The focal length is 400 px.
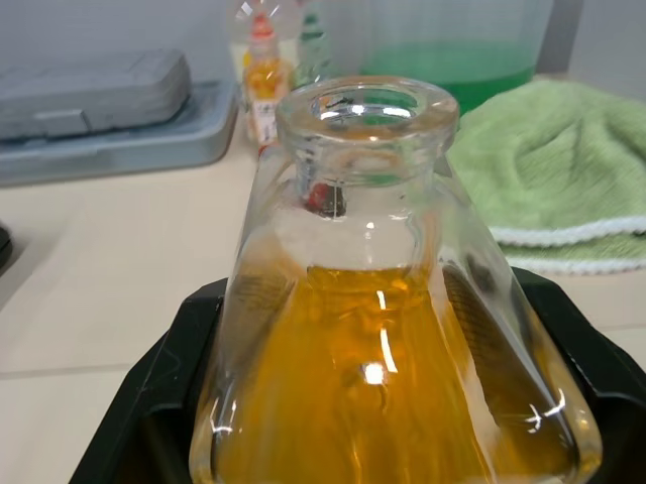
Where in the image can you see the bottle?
(384, 334)

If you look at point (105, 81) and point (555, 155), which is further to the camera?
point (105, 81)

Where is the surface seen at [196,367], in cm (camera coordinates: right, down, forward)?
(-1.9, 2.0, 6.2)

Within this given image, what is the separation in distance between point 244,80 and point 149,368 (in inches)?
10.99

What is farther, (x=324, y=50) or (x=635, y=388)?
(x=324, y=50)

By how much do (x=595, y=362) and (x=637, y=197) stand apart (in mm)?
218

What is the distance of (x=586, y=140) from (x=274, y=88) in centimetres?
21.2

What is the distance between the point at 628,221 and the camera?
217 mm

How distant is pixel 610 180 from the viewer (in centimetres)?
23.3

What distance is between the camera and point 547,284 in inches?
2.94

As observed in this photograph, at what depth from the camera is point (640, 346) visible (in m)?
0.185

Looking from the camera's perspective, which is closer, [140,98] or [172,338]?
[172,338]

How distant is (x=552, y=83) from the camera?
32.8cm

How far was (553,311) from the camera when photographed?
70 millimetres

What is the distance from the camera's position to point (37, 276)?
0.260 meters

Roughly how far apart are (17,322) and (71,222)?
0.346ft

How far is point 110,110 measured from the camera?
36.0 cm

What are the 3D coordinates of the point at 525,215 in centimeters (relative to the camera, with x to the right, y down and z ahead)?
(12.2, -1.5, 23.6)
